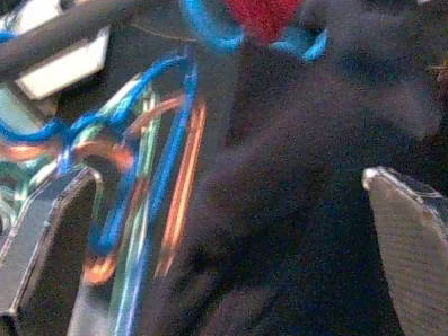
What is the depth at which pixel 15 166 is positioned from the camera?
20.8 cm

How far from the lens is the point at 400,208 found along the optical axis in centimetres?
9.8

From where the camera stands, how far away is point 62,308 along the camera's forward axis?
0.277 ft

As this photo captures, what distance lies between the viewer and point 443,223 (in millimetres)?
85

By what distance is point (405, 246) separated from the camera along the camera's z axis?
3.76 inches

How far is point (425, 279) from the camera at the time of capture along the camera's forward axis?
0.287 ft
